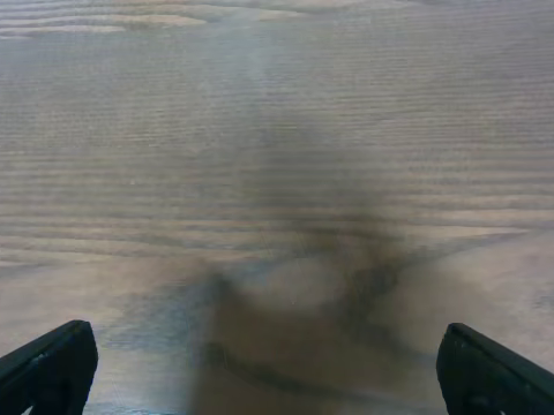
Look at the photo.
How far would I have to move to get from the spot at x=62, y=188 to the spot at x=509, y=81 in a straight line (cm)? 28.2 cm
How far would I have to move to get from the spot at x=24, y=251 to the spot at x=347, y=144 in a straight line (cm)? 19.0 cm
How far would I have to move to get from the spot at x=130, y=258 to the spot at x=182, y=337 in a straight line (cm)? 5.1 cm
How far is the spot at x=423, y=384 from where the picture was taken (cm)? 16.5 cm
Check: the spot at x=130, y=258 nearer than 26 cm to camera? Yes
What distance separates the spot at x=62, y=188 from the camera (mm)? 215 mm
